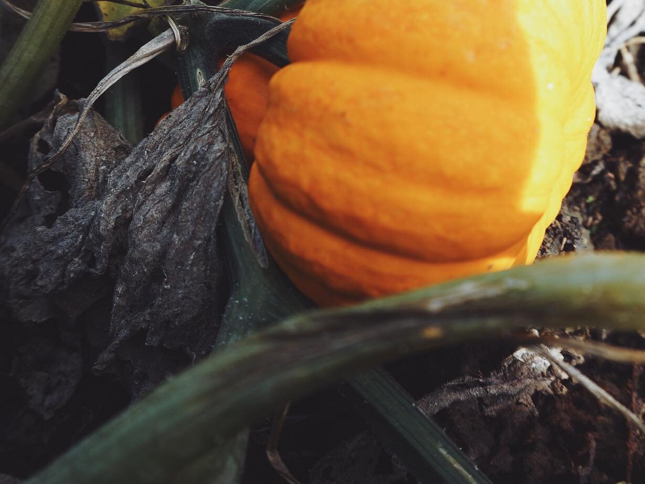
[request] Checking: how far is the dry grey leaf seen at [125, 238] from my camera right now?
1: 0.710 m
2: 1.194 m
3: 0.251 m
4: 0.422 m
[reply] 4
[request] Which sits in front relative to the camera, point [205, 39] or point [395, 147]?
1: point [205, 39]
2: point [395, 147]
[reply] 2
[request] Where along the depth axis is the orange pumpkin seen at [430, 97], counting from the camera?
1: 0.086 m
2: 0.042 m
3: 0.360 m
4: 0.175 m
[reply] 3
